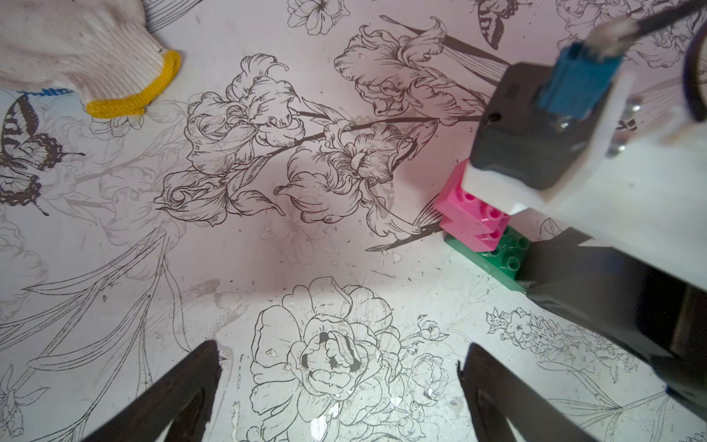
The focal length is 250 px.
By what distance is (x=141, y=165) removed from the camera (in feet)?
0.605

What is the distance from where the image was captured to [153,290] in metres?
0.171

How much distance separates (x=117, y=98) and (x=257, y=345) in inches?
7.40

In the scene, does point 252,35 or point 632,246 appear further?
point 252,35

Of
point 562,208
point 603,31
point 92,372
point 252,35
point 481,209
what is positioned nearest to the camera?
point 603,31

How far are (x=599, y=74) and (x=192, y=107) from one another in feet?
0.762

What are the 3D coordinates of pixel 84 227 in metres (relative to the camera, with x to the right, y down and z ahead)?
(-0.181, 0.007, 0.174)

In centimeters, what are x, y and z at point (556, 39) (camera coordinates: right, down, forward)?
(20.5, -15.8, 23.6)

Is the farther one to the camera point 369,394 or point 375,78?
point 375,78

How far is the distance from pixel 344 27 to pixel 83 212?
245mm

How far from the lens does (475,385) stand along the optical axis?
8.8cm

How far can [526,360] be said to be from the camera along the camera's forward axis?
185mm

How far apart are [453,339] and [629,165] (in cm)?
14.7

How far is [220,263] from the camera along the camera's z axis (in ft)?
0.584

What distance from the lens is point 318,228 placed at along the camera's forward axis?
0.188 meters

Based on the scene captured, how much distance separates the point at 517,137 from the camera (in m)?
0.087

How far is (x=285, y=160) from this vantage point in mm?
194

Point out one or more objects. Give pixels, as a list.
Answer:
- green brick [500,254]
